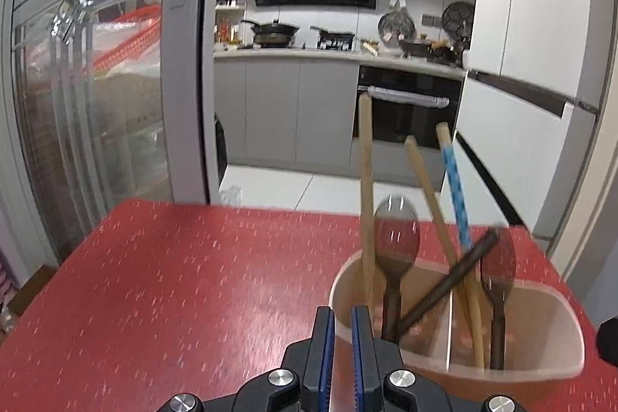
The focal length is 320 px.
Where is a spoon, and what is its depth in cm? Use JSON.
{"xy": [396, 219], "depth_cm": 20.0}
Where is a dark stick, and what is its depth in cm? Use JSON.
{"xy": [488, 240], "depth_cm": 17.6}
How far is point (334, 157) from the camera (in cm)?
189.8
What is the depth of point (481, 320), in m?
0.191
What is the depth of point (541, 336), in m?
0.187
